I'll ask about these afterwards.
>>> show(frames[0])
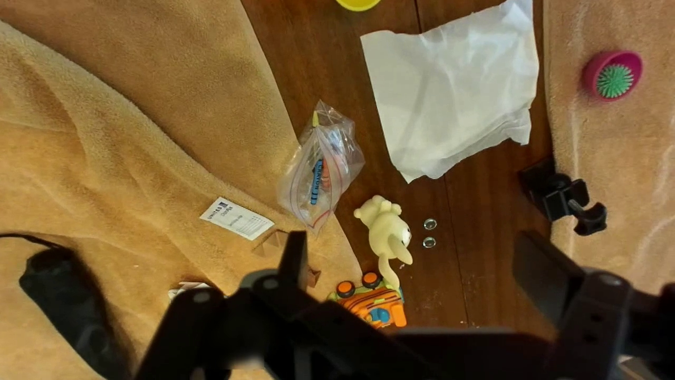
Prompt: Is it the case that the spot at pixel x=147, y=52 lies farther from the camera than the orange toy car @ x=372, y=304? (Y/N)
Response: N

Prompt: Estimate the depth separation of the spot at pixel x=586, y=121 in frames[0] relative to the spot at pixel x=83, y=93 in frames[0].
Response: 10.2 cm

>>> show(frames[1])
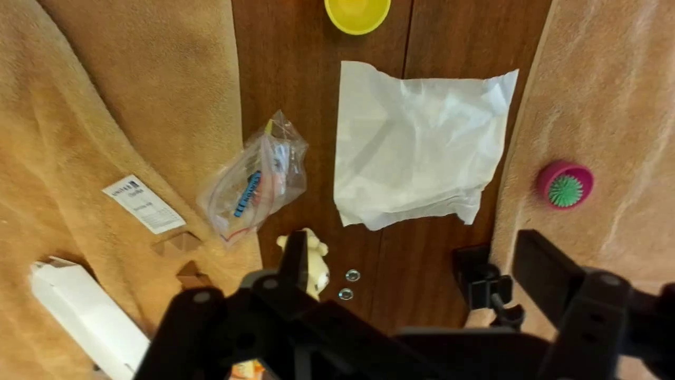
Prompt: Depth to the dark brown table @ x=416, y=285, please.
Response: 56.6 cm

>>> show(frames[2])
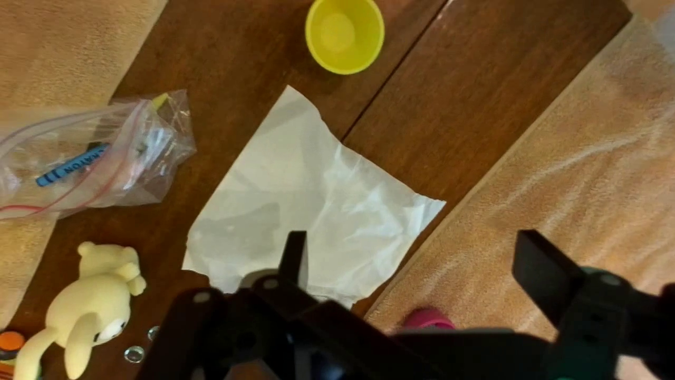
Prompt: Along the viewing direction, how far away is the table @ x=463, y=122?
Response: 37.1 cm

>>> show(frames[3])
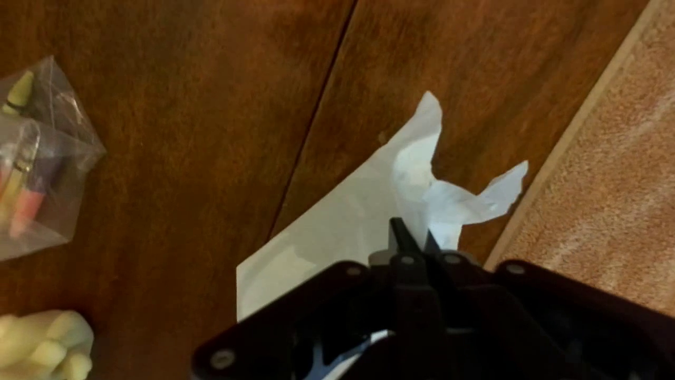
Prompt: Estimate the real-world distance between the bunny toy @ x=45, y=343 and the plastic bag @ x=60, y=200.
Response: 8.2 cm

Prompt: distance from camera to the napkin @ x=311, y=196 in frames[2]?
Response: 37.1 cm

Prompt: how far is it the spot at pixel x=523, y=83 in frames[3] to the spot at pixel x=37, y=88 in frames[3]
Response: 26.3 cm

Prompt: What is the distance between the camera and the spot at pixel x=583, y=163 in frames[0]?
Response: 54.8 cm

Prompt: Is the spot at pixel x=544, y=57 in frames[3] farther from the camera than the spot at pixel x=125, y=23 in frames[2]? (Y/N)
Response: N

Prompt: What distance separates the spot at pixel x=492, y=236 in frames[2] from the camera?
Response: 42.5 cm

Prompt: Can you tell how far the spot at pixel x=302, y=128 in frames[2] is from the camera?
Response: 34.7 cm

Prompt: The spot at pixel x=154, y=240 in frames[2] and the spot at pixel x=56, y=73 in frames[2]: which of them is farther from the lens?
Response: The spot at pixel x=154, y=240 in frames[2]

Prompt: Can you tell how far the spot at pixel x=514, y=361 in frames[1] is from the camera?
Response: 8.6 cm

